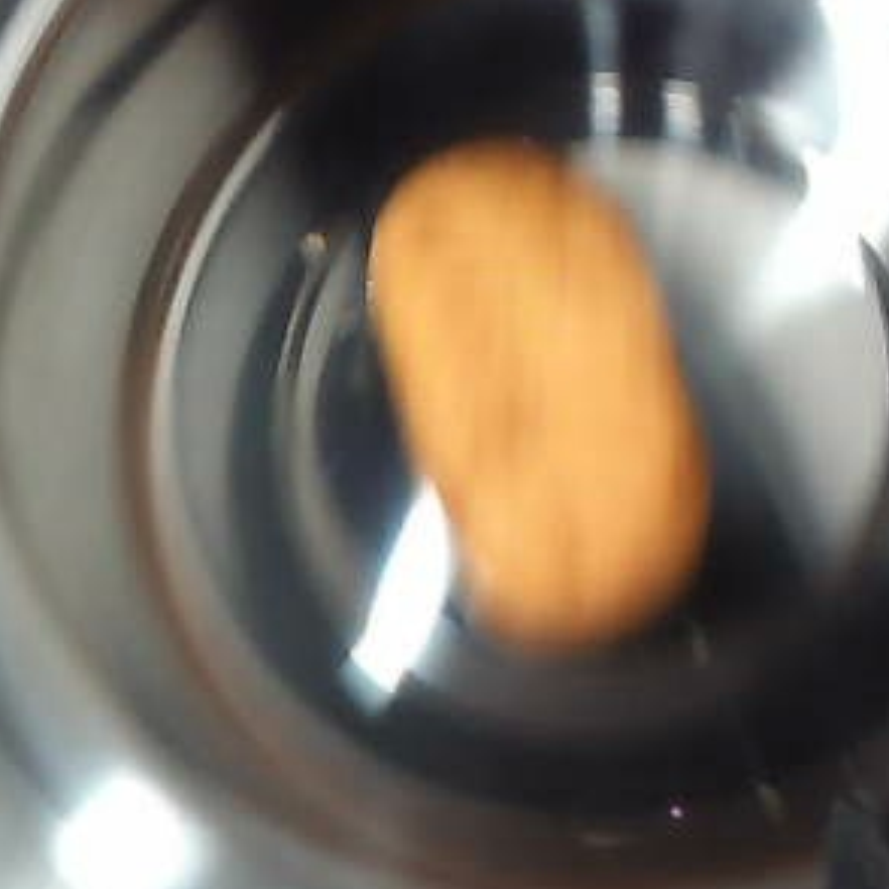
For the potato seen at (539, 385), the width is 0.051 m.
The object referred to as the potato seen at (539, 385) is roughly 0.099 m long.
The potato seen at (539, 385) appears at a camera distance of 0.238 m.
